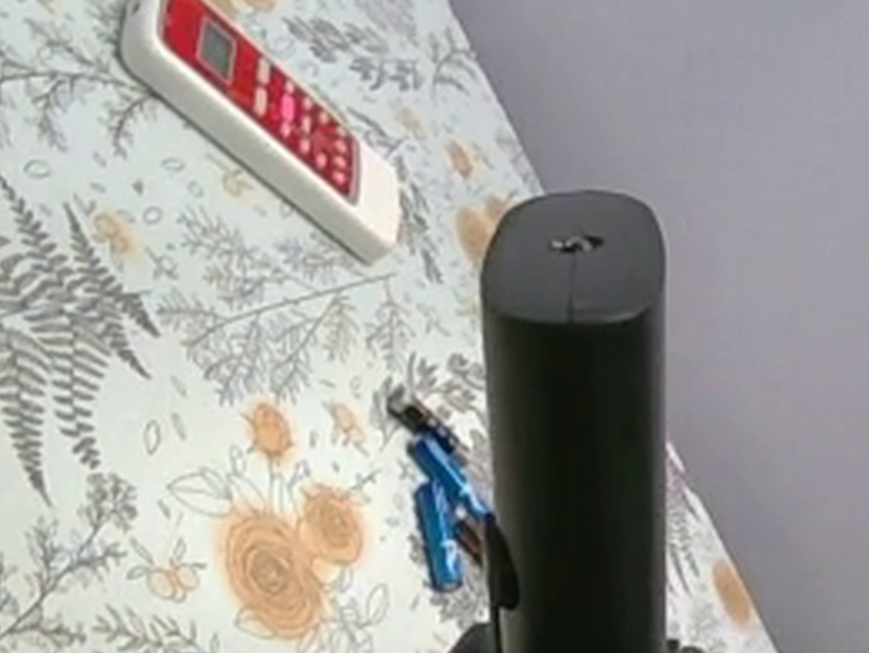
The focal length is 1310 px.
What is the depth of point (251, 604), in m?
0.402
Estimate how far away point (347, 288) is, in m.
0.526
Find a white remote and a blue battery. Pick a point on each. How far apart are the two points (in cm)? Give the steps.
White remote: pixel (218, 81), depth ~ 47.6 cm
Blue battery: pixel (441, 548), depth ~ 49.4 cm
Offset across the image ~ 18.8 cm
Depth offset = 49.4 - 47.6 = 1.8 cm
Total distance = sqrt(offset across the image**2 + depth offset**2) = sqrt(18.8**2 + 1.8**2) = 18.9 cm
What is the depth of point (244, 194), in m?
0.490
